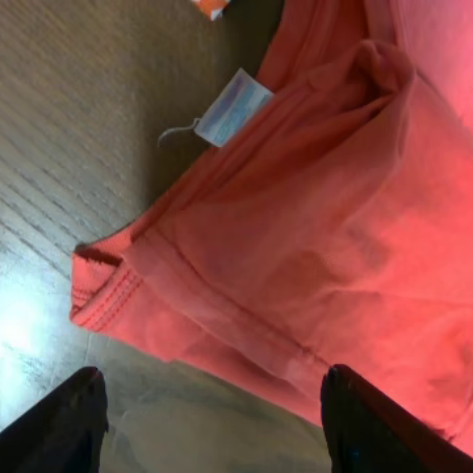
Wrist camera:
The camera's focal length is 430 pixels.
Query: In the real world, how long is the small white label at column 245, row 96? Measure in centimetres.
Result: Roughly 3.3 centimetres.
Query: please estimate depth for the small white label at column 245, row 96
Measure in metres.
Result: That's 0.185 metres.
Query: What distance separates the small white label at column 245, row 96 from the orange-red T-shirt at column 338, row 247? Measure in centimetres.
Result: My estimate is 7.8 centimetres.
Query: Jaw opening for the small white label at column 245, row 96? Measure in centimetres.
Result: It's about 1.5 centimetres across.
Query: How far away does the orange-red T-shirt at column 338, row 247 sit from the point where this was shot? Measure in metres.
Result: Maybe 0.190 metres.
